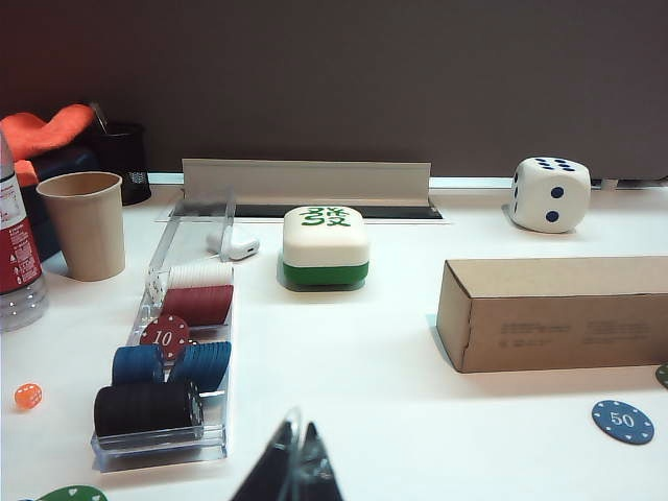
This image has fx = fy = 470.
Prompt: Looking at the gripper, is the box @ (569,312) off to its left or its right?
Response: Right

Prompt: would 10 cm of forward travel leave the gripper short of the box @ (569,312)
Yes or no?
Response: Yes

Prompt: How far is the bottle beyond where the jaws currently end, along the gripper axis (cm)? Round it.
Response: About 26 cm

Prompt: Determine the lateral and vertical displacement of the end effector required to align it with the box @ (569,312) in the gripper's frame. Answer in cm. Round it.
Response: Right: 18 cm, down: 13 cm

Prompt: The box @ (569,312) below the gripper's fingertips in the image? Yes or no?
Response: No

